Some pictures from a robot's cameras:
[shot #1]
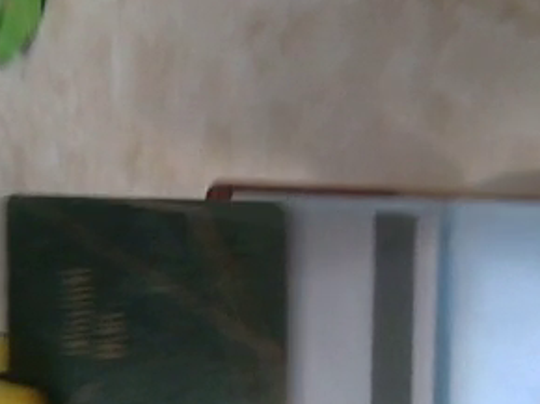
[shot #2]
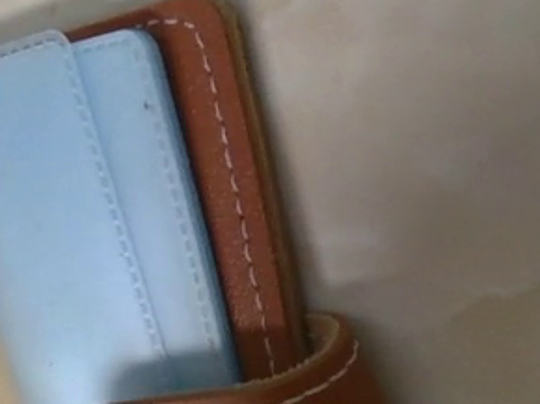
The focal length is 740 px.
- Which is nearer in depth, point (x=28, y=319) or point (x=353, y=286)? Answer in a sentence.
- Point (x=353, y=286) sits closer.
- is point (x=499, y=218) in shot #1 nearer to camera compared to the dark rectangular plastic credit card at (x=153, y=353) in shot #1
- No.
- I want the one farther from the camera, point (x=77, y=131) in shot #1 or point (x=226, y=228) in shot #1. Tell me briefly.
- Farther: point (x=77, y=131) in shot #1
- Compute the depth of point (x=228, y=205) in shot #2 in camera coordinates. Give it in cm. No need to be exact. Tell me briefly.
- Estimated at 9 cm.
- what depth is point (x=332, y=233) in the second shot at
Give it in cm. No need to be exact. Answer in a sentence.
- It's roughly 9 cm from the lens.
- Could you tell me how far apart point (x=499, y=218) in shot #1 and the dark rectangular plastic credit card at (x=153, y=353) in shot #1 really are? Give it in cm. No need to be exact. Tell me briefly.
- Approximately 13 cm.
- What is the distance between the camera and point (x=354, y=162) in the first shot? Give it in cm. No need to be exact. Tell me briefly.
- About 27 cm.
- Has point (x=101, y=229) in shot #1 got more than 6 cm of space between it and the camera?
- Yes.
